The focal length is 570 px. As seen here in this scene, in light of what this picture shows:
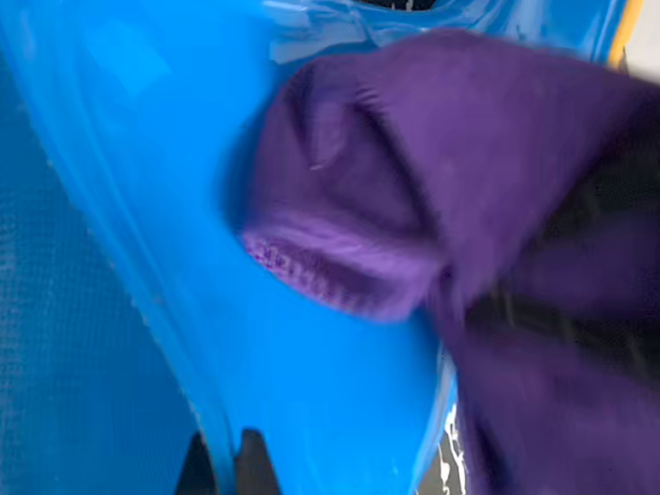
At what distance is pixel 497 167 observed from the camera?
0.150 metres

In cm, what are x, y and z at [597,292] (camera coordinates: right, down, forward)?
(6.3, 0.8, 15.9)

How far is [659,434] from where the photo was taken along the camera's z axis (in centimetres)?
15.4

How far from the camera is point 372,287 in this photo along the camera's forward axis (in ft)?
0.523

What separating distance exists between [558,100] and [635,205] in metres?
0.028

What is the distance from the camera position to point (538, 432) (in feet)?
0.531

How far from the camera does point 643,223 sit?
151mm

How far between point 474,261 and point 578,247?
26 millimetres

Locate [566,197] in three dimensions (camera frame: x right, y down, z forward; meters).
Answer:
(0.057, -0.013, 0.155)

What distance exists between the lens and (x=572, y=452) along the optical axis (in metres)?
0.160

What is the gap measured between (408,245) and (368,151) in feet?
0.078

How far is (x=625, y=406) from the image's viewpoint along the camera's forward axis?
157mm

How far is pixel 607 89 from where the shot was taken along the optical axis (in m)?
0.151

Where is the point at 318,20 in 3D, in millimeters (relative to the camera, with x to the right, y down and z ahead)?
(-4, -74, 193)

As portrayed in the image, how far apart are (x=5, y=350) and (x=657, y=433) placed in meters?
0.146

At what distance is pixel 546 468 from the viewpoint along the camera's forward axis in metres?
0.164
